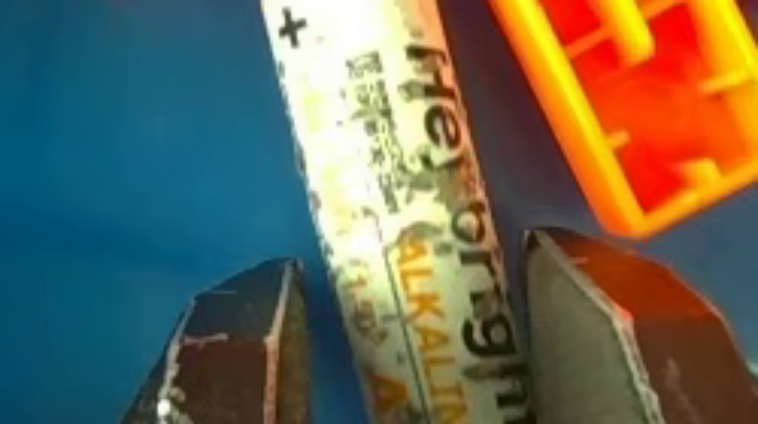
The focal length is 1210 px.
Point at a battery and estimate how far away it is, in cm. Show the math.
Position in the image: (401, 231)
Endpoints: (327, 266), (491, 223)
Span in pixels = √((491 - 327)² + (266 - 223)²) = 170 px
Physical span ≈ 1.4 cm
Distance from the camera = focal length × physical span / span in pixels = 1210 × 1.4 / 170 = 10.0 cm
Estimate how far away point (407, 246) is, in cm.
9.8
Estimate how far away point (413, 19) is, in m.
0.098
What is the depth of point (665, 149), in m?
0.100
